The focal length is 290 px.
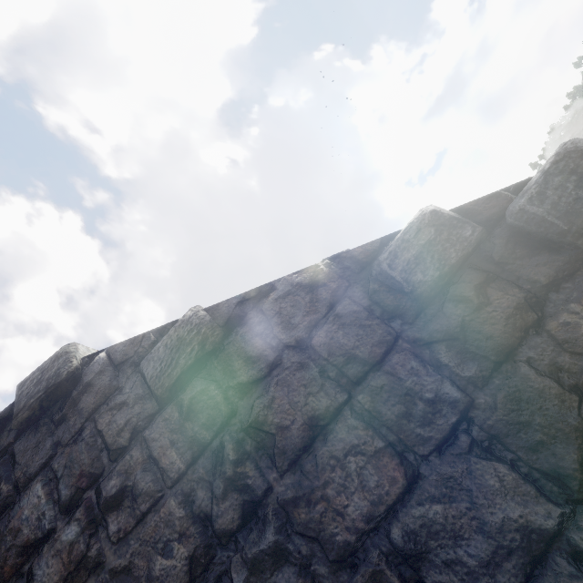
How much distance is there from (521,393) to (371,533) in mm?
984

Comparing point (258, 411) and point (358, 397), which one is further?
point (258, 411)

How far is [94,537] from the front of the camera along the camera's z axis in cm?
187

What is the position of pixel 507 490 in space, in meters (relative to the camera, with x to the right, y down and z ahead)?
(0.95, 0.88, 1.28)

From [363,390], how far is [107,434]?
1.93 metres

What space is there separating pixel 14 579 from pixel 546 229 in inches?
159

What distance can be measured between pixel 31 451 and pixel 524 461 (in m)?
3.40

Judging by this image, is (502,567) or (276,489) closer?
(502,567)

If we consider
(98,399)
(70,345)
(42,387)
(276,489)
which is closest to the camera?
(276,489)

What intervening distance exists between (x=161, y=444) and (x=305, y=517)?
1075 mm

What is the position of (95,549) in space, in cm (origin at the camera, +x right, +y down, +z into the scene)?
(-123, 162, 183)

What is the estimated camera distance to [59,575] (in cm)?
185

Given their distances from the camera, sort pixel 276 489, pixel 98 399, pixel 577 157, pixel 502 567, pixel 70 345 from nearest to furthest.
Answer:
1. pixel 502 567
2. pixel 276 489
3. pixel 577 157
4. pixel 98 399
5. pixel 70 345

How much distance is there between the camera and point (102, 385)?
2.41 metres

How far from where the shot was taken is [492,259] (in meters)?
1.74

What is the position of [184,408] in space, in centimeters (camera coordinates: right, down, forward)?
(-75, 82, 204)

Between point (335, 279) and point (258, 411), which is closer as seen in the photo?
point (258, 411)

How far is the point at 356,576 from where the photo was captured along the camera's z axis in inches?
52.6

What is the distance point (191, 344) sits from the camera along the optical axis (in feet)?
7.21

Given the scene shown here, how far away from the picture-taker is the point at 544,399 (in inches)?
54.1

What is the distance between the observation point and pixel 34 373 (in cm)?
269

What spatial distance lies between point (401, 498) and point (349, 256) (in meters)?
1.44

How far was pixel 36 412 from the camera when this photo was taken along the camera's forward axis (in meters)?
2.47
